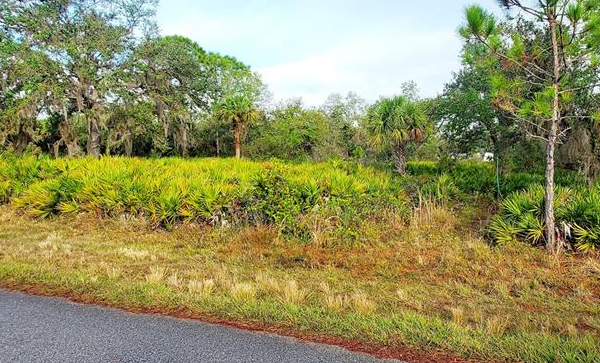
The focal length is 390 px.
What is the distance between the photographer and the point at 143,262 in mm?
6468

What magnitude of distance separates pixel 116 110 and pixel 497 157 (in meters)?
16.2

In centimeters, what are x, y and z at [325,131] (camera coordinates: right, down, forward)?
(188, -354, 2695)

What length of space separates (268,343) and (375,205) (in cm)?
533

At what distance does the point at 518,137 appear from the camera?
11658mm

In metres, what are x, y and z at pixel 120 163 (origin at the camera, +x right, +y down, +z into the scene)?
(-5.63, -0.61, 12.75)

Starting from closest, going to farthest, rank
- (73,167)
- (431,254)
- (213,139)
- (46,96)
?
(431,254), (73,167), (46,96), (213,139)

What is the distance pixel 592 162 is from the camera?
9914 mm

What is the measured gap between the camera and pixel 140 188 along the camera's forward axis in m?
9.25

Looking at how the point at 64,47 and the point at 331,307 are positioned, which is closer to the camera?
the point at 331,307

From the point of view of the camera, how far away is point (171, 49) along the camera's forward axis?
59.9 feet

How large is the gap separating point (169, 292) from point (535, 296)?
443 centimetres

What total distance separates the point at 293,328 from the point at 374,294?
4.51 ft

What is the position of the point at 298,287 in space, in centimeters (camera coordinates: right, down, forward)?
(0, 135, 512)

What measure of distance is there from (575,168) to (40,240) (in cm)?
1384

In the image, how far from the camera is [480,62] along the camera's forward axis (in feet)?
21.5

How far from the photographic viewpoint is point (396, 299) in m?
4.67

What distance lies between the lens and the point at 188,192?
28.4 feet

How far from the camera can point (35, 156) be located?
14.7m

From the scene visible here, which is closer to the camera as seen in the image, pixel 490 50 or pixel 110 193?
pixel 490 50

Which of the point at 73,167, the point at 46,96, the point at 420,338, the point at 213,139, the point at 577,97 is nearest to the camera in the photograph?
the point at 420,338

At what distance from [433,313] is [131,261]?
15.6 feet

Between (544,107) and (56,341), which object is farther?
(544,107)
